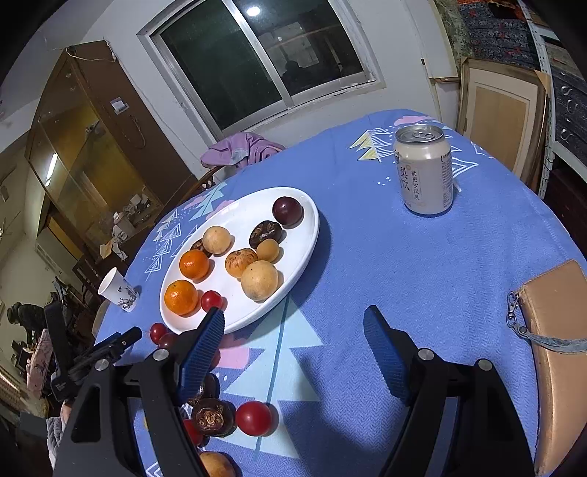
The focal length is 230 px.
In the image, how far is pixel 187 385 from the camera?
6.7 cm

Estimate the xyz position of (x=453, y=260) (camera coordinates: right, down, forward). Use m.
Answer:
(0.149, 0.009, 0.175)

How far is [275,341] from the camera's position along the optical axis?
20.7cm

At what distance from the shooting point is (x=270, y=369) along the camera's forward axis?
0.616 feet

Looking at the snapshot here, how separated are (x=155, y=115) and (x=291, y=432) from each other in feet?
5.555

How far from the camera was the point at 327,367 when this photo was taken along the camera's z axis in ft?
0.551

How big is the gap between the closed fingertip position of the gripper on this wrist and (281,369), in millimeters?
90

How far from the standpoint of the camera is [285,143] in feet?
4.235

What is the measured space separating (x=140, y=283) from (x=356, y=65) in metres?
1.495

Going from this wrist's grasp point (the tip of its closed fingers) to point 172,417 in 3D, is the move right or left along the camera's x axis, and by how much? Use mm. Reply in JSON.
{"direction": "left", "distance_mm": 36}

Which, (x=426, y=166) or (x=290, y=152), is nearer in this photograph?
(x=426, y=166)

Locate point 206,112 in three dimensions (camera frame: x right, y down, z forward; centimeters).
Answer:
(-59.8, -93.1, 124.1)

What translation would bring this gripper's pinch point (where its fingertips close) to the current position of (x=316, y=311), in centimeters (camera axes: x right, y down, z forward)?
(1.9, 2.2, 8.2)

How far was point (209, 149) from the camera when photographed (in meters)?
1.093

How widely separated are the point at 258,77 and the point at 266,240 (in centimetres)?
135.6

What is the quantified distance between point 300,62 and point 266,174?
1.084 meters

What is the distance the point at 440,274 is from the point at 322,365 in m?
0.131

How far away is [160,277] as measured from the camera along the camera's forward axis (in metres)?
0.416

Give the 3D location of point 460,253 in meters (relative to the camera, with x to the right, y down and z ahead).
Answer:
(0.159, 0.003, 0.174)

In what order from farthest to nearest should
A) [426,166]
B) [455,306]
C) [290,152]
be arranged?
1. [290,152]
2. [426,166]
3. [455,306]

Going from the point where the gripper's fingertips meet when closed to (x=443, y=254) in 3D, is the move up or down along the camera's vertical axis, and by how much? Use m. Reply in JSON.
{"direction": "up", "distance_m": 0.032}

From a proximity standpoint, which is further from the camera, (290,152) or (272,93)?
(272,93)

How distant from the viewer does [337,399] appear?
144mm

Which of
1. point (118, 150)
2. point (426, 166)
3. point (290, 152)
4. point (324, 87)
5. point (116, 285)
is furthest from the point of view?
point (324, 87)

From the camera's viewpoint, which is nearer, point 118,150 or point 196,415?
point 196,415

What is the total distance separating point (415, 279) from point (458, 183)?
0.498 feet

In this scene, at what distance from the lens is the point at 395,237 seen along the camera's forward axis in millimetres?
227
